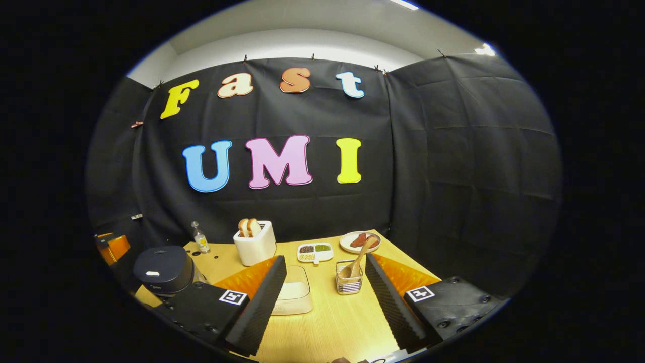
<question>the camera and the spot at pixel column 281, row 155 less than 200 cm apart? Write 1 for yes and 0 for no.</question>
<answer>1</answer>
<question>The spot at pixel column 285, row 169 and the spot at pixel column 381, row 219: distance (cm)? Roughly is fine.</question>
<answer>76</answer>
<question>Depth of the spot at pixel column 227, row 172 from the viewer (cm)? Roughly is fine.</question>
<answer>75</answer>
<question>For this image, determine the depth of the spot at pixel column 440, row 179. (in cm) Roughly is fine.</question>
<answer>83</answer>
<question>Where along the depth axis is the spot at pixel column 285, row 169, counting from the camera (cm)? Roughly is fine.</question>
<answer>85</answer>
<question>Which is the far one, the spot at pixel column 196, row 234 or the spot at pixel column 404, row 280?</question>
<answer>spot at pixel column 196, row 234</answer>
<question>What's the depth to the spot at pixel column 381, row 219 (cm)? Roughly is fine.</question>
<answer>109</answer>
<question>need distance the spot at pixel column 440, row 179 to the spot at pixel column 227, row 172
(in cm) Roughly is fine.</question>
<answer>127</answer>
